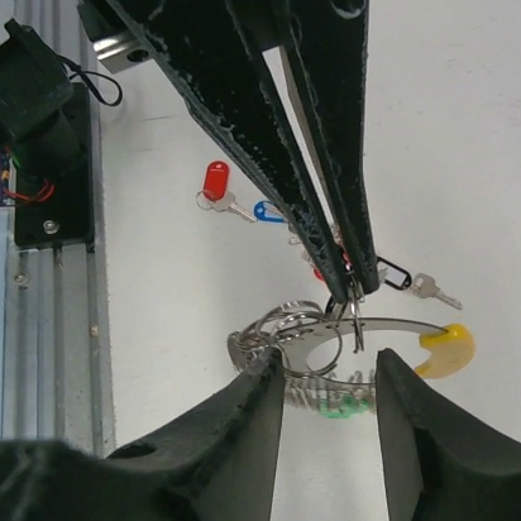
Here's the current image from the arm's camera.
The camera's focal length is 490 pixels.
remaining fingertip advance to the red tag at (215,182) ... 33cm
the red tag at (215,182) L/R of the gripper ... left
